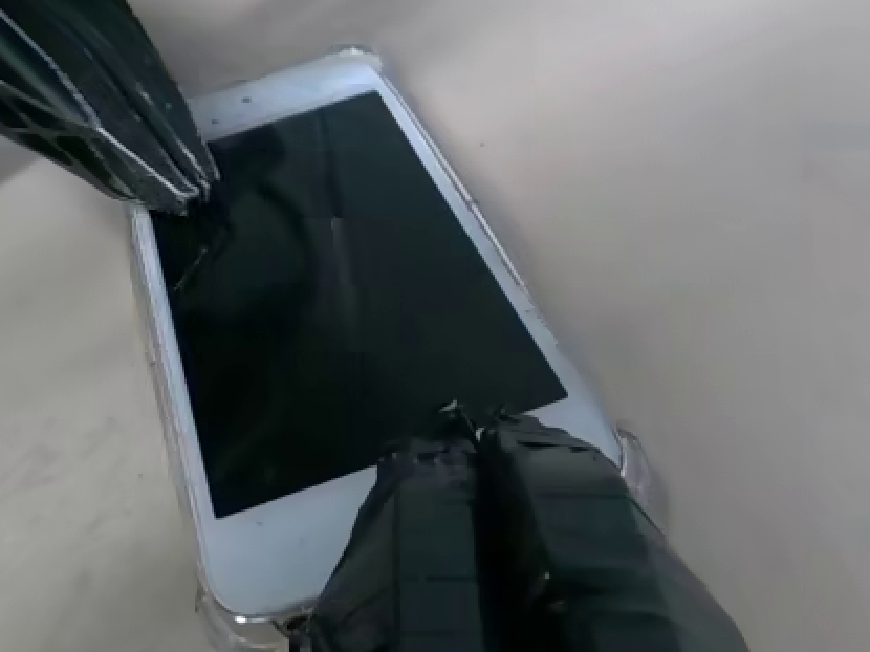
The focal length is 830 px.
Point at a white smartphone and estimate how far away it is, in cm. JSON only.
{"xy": [374, 240], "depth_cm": 12.8}
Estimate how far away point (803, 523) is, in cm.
9.9
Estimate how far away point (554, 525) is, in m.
0.068
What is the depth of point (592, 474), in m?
0.077
